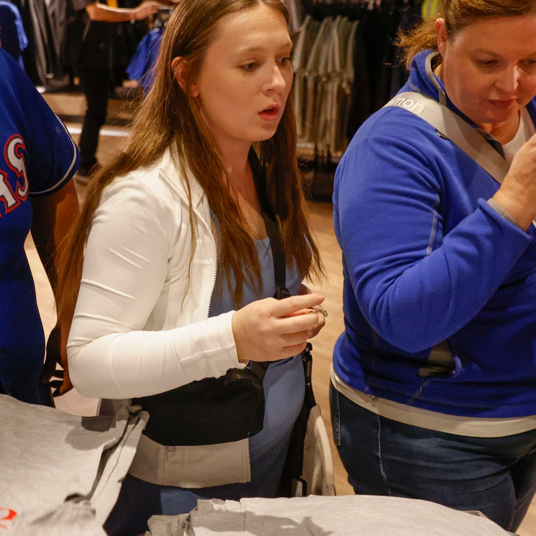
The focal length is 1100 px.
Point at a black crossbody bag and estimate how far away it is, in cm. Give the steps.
Pixel: (221, 393)
Edge pixels: (191, 444), (259, 170)
Span in pixels = sqrt((259 - 191)^2 + (444 - 170)^2) = 282 px
Physical span: about 35.7 cm
Depth = focal length * physical span / span in pixels = 1100 * 35.7 / 282 = 139.3 cm
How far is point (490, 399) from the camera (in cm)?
152.1
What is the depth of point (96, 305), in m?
1.314
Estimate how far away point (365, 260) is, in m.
1.427
